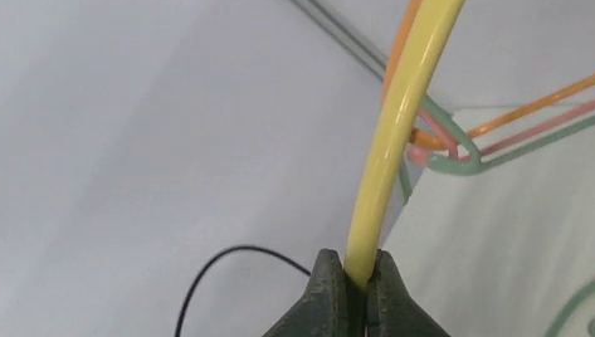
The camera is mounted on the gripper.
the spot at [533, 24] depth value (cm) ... 65
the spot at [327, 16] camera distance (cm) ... 91
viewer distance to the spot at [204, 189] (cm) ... 87
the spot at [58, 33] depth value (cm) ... 78
